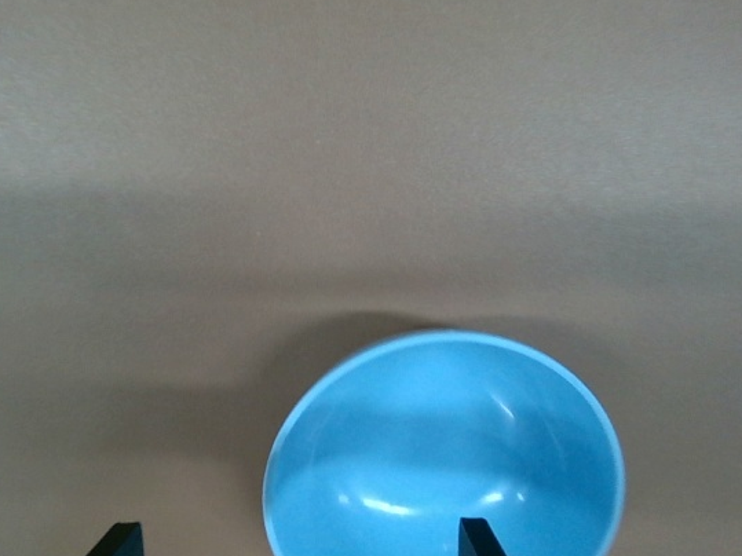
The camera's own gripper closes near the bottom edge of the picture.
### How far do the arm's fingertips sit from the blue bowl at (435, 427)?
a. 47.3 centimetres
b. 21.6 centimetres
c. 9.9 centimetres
c

